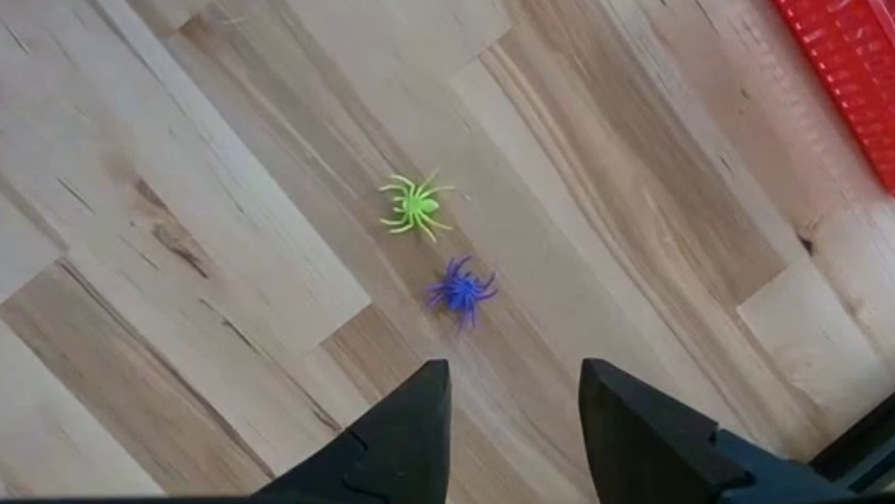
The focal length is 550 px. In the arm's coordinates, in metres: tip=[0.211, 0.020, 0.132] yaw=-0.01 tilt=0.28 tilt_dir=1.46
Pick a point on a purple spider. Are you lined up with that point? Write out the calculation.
Purple spider: at (459, 290)
Spot straight below the gripper: (485, 302)
Gap right in the picture ≈ -0.012 m
Gap up in the picture ≈ 0.006 m
Picture right, in the arm's axes = (cos(yaw), sin(yaw)) = (cos(-0.01), sin(-0.01)) = (1.000, -0.010)
Picture up, in the arm's axes = (-sin(yaw), cos(yaw)) = (0.010, 1.000)
Move = gap right × picture right + gap up × picture up = -0.012 × (1.000, -0.010) + 0.006 × (0.010, 1.000) = (-0.012, 0.006) m
Goal = tip + move = (0.211, 0.020) + (-0.012, 0.006) = (0.199, 0.026) m
Distance to move = √((-0.012)² + 0.006²) = 0.013 m
Lined up (within 0.02 m)? 0.013 < 0.02, so yes
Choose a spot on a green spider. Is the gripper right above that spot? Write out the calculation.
Green spider: at (418, 204)
Spot straight below the gripper: (485, 302)
Gap right in the picture ≈ -0.030 m
Gap up in the picture ≈ 0.045 m
Picture right, in the arm's axes = (cos(yaw), sin(yaw)) = (cos(-0.01), sin(-0.01)) = (1.000, -0.010)
Picture up, in the arm's axes = (-sin(yaw), cos(yaw)) = (0.010, 1.000)
Move = gap right × picture right + gap up × picture up = -0.030 × (1.000, -0.010) + 0.045 × (0.010, 1.000) = (-0.030, 0.045) m
Goal = tip + move = (0.211, 0.020) + (-0.030, 0.045) = (0.181, 0.065) m
Distance to move = √((-0.030)² + 0.045²) = 0.054 m
Lined up (within 0.02 m)? 0.054 ≥ 0.02, so no
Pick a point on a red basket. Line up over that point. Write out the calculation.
Red basket: at (863, 29)
Spot straight below the gripper: (485, 302)
Gap right in the picture ≈ 0.148 m
Gap up in the picture ≈ 0.111 m
Picture right, in the arm's axes = (cos(yaw), sin(yaw)) = (cos(-0.01), sin(-0.01)) = (1.000, -0.010)
Picture up, in the arm's axes = (-sin(yaw), cos(yaw)) = (0.010, 1.000)
Move = gap right × picture right + gap up × picture up = 0.148 × (1.000, -0.010) + 0.111 × (0.010, 1.000) = (0.149, 0.110) m
Goal = tip + move = (0.211, 0.020) + (0.149, 0.110) = (0.360, 0.130) m
Distance to move = √(0.149² + 0.110²) = 0.185 m
Already lined up (within 0.02 m)? 0.185 ≥ 0.02, so no
